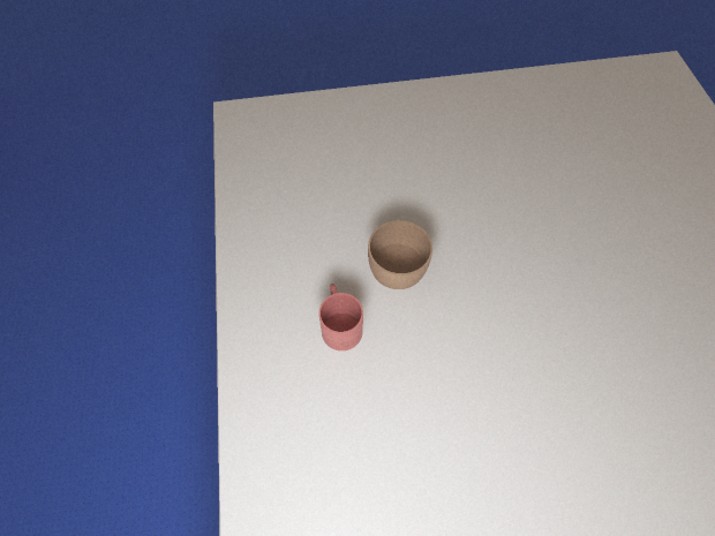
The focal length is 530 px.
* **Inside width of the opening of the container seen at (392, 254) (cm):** 11.4
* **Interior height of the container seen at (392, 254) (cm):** 6.9
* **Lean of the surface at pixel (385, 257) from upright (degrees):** 90
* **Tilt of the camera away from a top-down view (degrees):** 30
